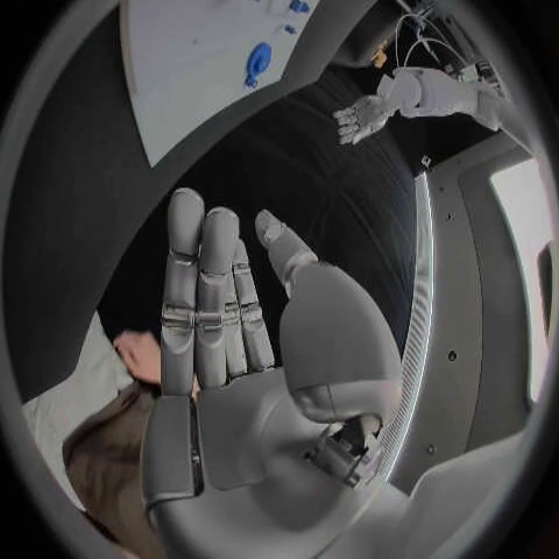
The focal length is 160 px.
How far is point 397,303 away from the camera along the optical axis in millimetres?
1260

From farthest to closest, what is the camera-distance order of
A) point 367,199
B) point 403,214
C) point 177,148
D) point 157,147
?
point 403,214 → point 367,199 → point 177,148 → point 157,147

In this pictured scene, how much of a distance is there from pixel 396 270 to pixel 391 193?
790 mm

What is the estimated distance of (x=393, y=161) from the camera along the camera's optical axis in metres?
1.670

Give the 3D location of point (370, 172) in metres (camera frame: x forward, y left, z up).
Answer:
(1.281, -0.980, 0.866)

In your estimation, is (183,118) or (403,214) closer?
(183,118)

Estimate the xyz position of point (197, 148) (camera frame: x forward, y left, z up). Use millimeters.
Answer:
(264, 164, 222)

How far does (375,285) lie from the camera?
3.598 ft

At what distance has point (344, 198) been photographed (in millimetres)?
1016

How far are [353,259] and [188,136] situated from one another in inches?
41.41

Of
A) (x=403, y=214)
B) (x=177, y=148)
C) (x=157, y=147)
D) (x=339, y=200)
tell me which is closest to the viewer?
(x=157, y=147)

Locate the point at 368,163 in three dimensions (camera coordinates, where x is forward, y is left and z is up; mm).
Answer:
(1288, -976, 961)

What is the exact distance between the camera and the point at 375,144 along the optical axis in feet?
4.822

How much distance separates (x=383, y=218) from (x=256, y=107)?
1455mm

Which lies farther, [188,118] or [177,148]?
[177,148]

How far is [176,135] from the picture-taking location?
182 mm

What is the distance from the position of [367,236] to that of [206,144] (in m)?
1.211

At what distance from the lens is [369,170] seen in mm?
1276

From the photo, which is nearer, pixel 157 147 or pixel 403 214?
pixel 157 147

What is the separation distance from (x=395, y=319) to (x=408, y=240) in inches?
36.33

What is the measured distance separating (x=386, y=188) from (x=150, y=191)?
6.681 ft

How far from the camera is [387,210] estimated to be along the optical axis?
1.338 metres

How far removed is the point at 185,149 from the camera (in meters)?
0.233
